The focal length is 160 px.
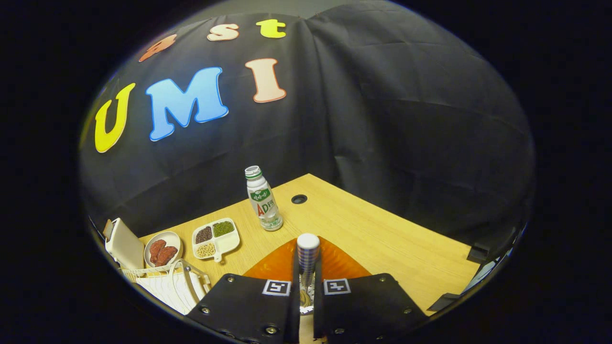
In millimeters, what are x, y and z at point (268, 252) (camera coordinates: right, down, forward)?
(-95, 197, 313)

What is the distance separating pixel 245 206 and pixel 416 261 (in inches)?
20.80

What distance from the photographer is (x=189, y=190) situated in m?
0.50

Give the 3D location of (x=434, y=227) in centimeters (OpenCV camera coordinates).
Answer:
(63.7, 28.8, 57.5)

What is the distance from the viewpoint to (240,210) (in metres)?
0.48

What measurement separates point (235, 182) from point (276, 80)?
60.2cm

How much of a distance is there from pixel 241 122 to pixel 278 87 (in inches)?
11.06

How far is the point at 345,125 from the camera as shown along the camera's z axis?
29.62 inches

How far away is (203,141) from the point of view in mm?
508

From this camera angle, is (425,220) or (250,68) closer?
(250,68)

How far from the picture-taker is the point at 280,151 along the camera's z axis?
0.74m

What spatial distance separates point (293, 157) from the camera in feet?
2.59

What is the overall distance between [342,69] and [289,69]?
11.16 inches

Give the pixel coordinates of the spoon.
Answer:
(307, 258)

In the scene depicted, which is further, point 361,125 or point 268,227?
point 361,125

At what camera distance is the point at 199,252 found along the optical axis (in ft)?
0.96

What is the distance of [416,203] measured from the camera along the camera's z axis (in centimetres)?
63.5
